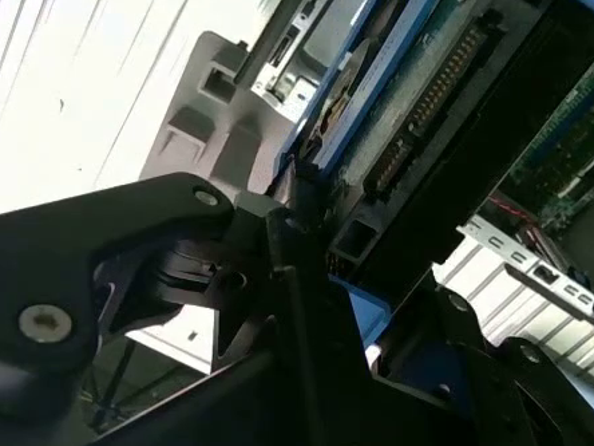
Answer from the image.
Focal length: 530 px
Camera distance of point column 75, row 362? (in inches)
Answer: About 2.7 inches.
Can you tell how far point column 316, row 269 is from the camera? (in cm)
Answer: About 10.4 centimetres.
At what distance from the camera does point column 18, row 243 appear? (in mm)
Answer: About 81 millimetres.
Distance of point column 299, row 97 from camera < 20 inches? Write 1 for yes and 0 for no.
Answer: 1
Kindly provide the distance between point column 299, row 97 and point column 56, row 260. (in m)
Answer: About 0.264 metres.
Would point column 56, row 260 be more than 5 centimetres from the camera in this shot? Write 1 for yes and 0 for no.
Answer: 1
